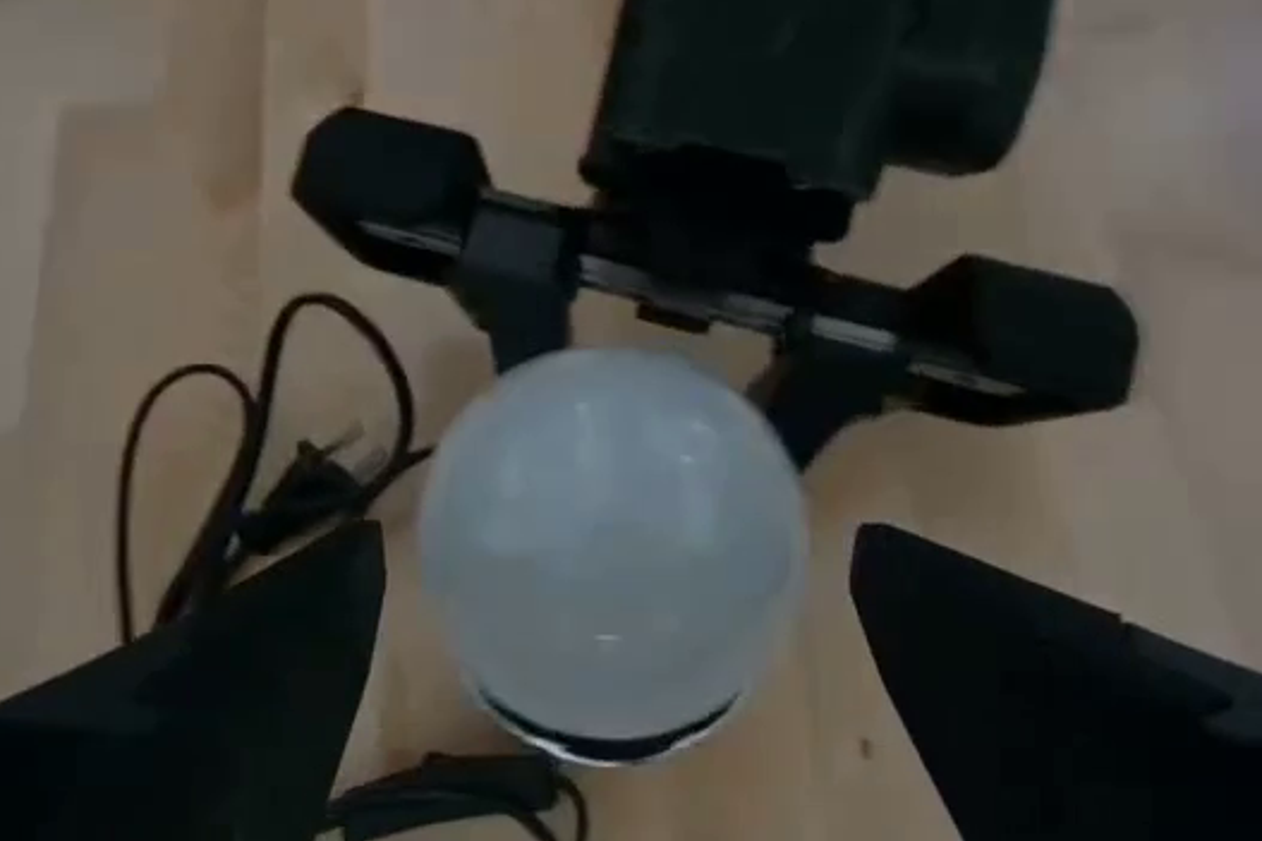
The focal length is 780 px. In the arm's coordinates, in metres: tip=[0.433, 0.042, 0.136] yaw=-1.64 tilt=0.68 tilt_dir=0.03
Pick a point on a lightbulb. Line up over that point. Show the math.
Lightbulb: at (609, 557)
Going straight down, the gripper lands at: (619, 549)
Error right in the image ~ -0.002 m
Error up in the image ~ -0.002 m
Image right, in the arm's axes = (cos(yaw), sin(yaw)) = (cos(-1.64), sin(-1.64)) = (-0.069, -0.998)
Image up, in the arm's axes = (-sin(yaw), cos(yaw)) = (0.998, -0.069)
Move = error right * image right + error up * image up = -0.002 * (-0.069, -0.998) + (-0.002) * (0.998, -0.069) = (-0.002, 0.002) m
New position = tip + move = (0.433, 0.042) + (-0.002, 0.002) = (0.431, 0.044) m
Length of the move = sqrt((-0.002)**2 + 0.002**2) = 0.003 m
Lined up before the move (within 0.02 m)? 0.003 < 0.02, so yes
